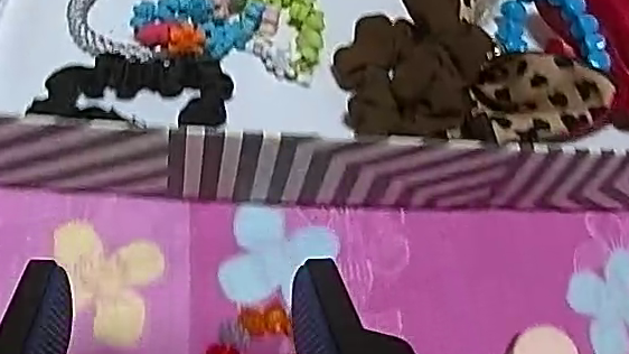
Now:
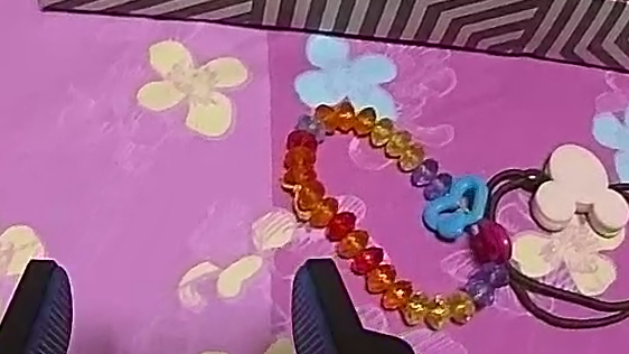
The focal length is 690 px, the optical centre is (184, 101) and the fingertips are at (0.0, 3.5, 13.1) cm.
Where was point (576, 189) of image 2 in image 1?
out of view
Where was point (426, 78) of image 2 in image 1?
[374, 254]
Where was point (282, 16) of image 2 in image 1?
[205, 190]
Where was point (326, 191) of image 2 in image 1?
out of view
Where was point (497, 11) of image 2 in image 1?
[459, 175]
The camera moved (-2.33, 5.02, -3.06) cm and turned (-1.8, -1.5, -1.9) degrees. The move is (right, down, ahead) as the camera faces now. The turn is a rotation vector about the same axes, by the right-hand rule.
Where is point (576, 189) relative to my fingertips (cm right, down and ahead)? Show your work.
Same point in image 1: out of view, so can't triangulate
Depth by eye ~ 19.7 cm
Right of the camera ~ 12.8 cm
Down from the camera ~ 2.9 cm
From the fingertips = (right, down, depth) - fingertips = (12.8, 2.9, 19.7) - (0.0, 3.5, 13.1) = (12.8, -0.6, 6.6) cm
Would closing now pinch that exact spot? no
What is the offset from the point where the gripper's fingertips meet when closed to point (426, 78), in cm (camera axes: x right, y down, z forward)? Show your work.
Same point in image 1: (374, 254)
Lens distortion: small
Without the rotation = (374, 254) rotated by (1.8, 1.5, 1.9) degrees = (387, 239)
Shift in y = 239 - 78 = 161 px
Pixels from centre = 239 - 101 = 138 px
Depth = (focal length * move down - pixels from centre * move ahead) / shift = (690 * 5.02 - 138 * (-3.06)) / 161 = (3463.8 - (-422.28)) / 161 = 3886.08 / 161 = 24.1 cm
Right of the camera ~ 8.9 cm
Down from the camera ~ -0.8 cm
From the fingertips = (right, down, depth) - fingertips = (8.9, -0.8, 24.1) - (0.0, 3.5, 13.1) = (8.9, -4.3, 11.0) cm
Would closing now pinch that exact spot? no
